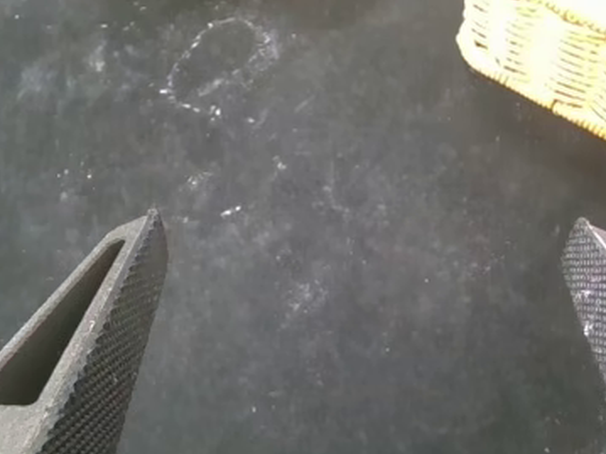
Distance of point 156,205 from the lens?
Answer: roughly 12.2 inches
Report the depth value at point 395,154.
Answer: roughly 11.2 inches
Tell me how far it is between point 355,97 and point 451,174.
Answer: roughly 2.9 inches
How much depth separates point 451,174 from point 81,161?
Answer: roughly 2.7 inches
Where along the depth axis is point 355,97, counting from the camera?
Answer: roughly 12.0 inches
